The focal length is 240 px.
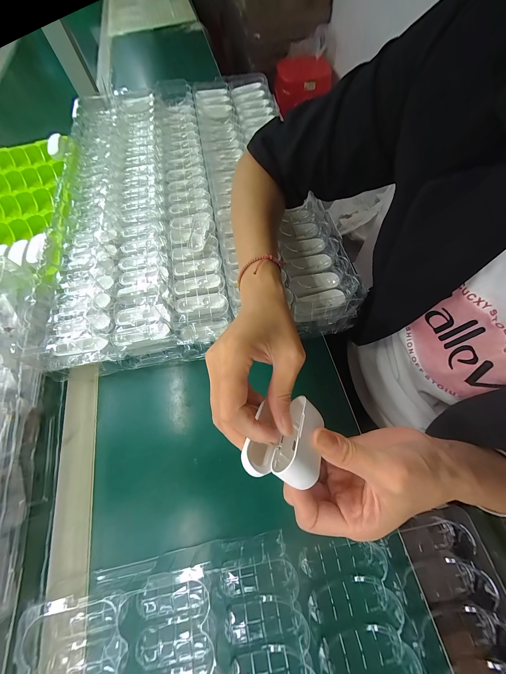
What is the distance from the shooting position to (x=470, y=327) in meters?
0.217

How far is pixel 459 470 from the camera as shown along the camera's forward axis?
0.572ft

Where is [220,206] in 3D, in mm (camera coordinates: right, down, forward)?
(-52, -208, 378)

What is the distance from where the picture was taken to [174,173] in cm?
41.8

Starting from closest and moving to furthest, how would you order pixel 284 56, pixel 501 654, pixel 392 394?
pixel 501 654 < pixel 392 394 < pixel 284 56

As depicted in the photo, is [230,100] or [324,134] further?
[230,100]

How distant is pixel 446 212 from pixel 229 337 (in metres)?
0.183

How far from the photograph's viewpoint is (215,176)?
0.411 meters

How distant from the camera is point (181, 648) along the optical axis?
20.1 centimetres

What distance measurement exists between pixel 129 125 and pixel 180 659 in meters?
0.783

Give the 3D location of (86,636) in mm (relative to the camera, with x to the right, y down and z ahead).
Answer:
(-145, 260, 205)

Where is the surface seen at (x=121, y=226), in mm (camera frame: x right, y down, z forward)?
(-209, -175, 374)

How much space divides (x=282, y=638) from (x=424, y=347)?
0.978 feet

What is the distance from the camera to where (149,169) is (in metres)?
0.414

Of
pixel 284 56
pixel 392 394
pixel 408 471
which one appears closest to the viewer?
pixel 408 471

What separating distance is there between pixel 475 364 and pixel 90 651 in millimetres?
411

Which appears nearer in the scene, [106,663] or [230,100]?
[106,663]

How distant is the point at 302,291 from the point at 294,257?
0.060 m

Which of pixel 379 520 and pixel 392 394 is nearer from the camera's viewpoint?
pixel 379 520

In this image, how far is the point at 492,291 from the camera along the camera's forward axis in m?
0.188

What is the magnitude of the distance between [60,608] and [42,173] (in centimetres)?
69.4

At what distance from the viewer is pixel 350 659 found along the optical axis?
193 mm

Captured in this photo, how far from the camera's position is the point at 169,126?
1.568 ft
